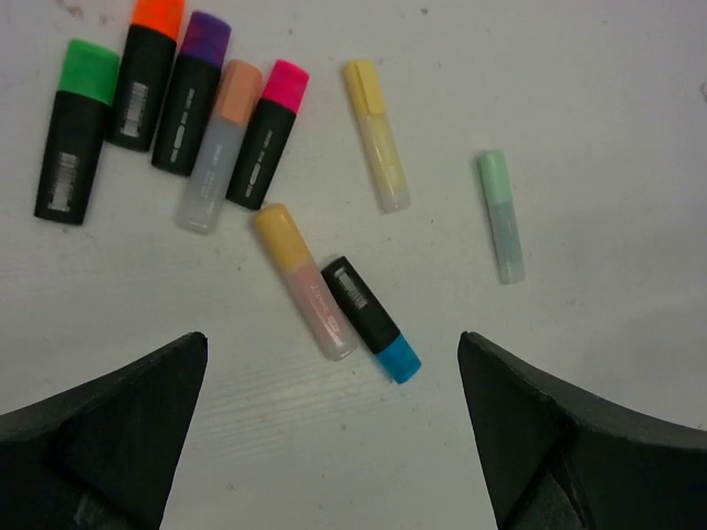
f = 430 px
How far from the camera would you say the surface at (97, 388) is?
Its depth is about 3.7 inches.
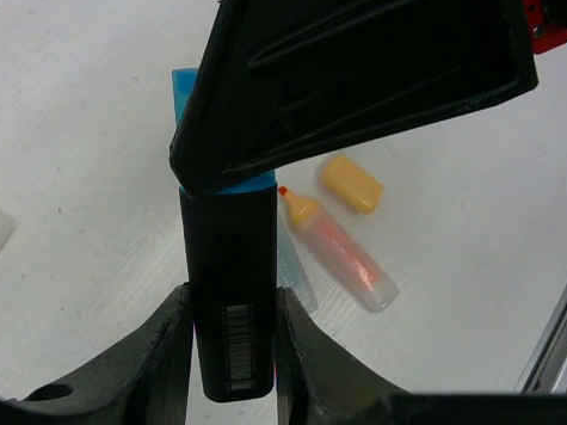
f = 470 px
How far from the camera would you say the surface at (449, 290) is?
Its depth is about 12.8 inches.
